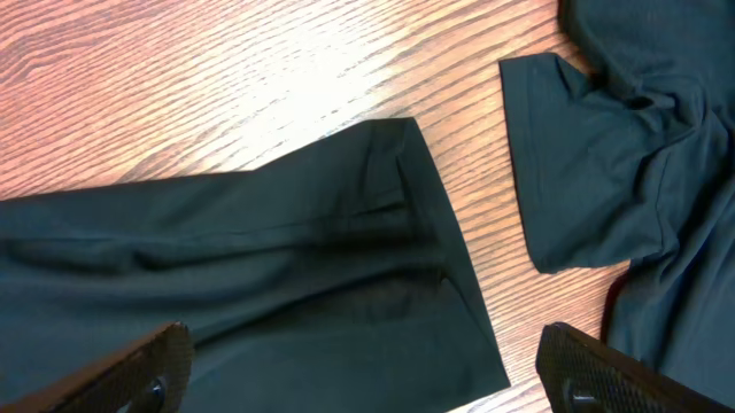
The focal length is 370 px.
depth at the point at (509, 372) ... 29.7 cm.
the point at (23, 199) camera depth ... 26.2 cm.
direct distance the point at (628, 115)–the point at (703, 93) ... 5.0 cm.
